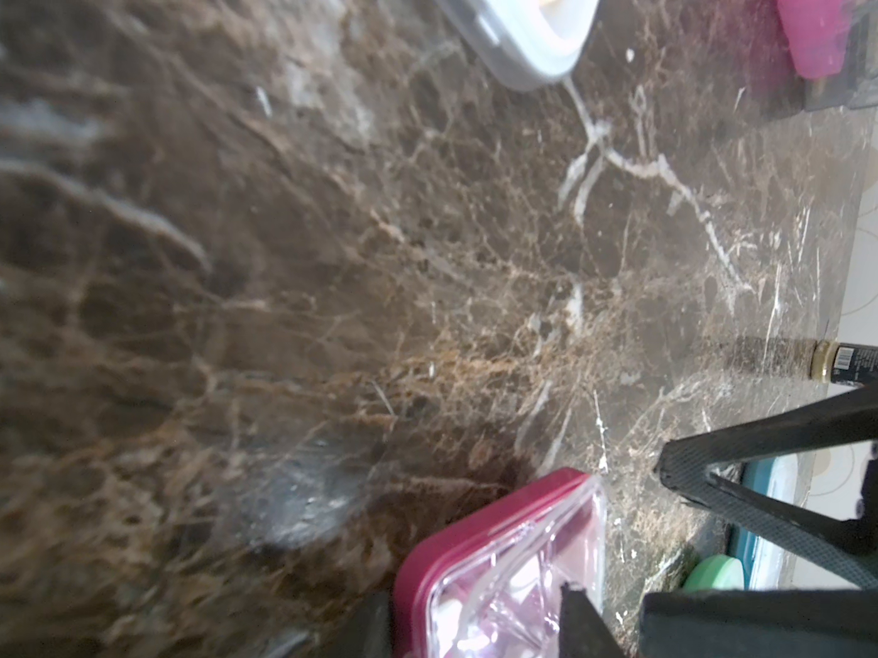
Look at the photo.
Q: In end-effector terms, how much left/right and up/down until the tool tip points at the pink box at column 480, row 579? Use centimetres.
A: Shift 0.2 cm right and 0.7 cm up.
